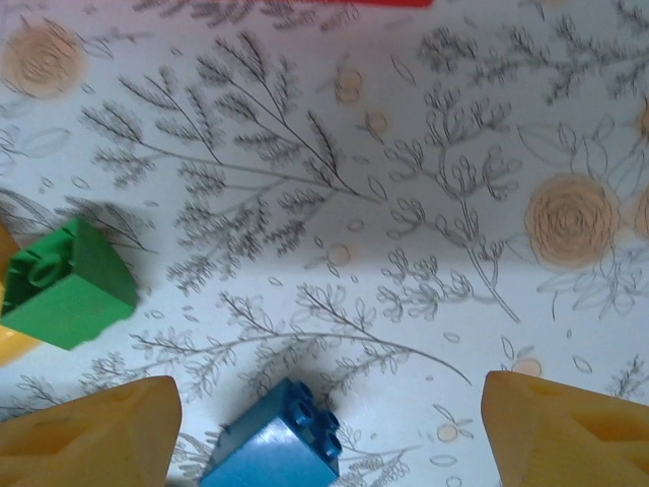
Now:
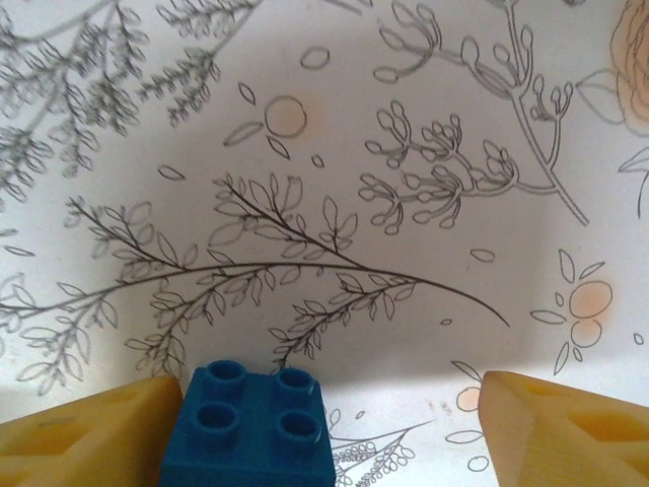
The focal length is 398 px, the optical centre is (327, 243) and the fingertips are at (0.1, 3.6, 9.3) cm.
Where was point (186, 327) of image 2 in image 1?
[273, 368]
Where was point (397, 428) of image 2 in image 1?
[397, 448]
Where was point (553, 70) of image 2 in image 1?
[490, 233]
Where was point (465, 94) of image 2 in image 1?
[439, 245]
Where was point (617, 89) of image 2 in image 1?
[530, 244]
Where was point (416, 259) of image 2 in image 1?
[410, 337]
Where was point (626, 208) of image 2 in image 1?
[544, 313]
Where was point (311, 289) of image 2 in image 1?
[347, 351]
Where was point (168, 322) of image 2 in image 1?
[263, 364]
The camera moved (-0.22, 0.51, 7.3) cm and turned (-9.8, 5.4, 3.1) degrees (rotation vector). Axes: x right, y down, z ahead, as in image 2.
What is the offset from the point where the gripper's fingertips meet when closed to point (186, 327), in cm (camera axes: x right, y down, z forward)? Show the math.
In image 1: (273, 368)
Lens distortion: small
Corrected for the turn = (273, 368) rotated by (9.8, -5.4, -3.1) degrees = (242, 301)
Parallax in x = 242 - 186 = 56 px
Pixels from centre = 242 - 327 = -85 px
Depth = (focal length * move right - pixels from centre * move ahead) / parallax = (398 * (-0.22) - (-85) * 7.3) / 56 = (-87.56 - (-620.5)) / 56 = 532.94 / 56 = 9.5 cm
Right of the camera = (x - centre x) * depth / focal length = (186 - 327) * 9.5 / 398 = -3.4 cm
Down from the camera = (y - centre y) * depth / focal length = (327 - 243) * 9.5 / 398 = 2.0 cm
From the fingertips = (right, down, depth) - fingertips = (-3.4, 2.0, 9.5) - (0.1, 3.6, 9.3) = (-3.5, -1.6, 0.2) cm
Between the fingers? maybe
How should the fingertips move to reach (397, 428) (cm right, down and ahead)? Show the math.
In image 1: (397, 448)
Lens distortion: small
Corrected for the turn = (397, 448) rotated by (9.8, -5.4, -3.1) degrees = (364, 363)
Parallax in y = 363 - 428 = -65 px
Pixels from centre = 363 - 243 = 120 px
Depth = (focal length * move down - pixels from centre * move ahead) / parallax = (398 * 0.51 - 120 * 7.3) / (-65) = (202.98 - 876) / (-65) = -673.02 / (-65) = 10.4 cm
Right of the camera = (x - centre x) * depth / focal length = (397 - 327) * 10.4 / 398 = 1.8 cm
Down from the camera = (y - centre y) * depth / focal length = (428 - 243) * 10.4 / 398 = 4.8 cm
From the fingertips = (right, down, depth) - fingertips = (1.8, 4.8, 10.4) - (0.1, 3.6, 9.3) = (1.7, 1.2, 1.1) cm
Between the fingers? maybe
